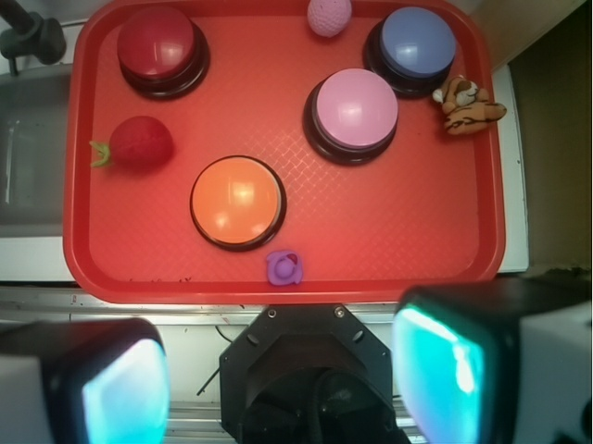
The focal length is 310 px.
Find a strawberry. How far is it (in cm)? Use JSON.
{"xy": [140, 142], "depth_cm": 25.1}
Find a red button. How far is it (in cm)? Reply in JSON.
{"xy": [158, 44], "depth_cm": 26.3}
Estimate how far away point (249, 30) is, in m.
0.298
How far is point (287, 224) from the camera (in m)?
0.288
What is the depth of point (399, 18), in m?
0.271
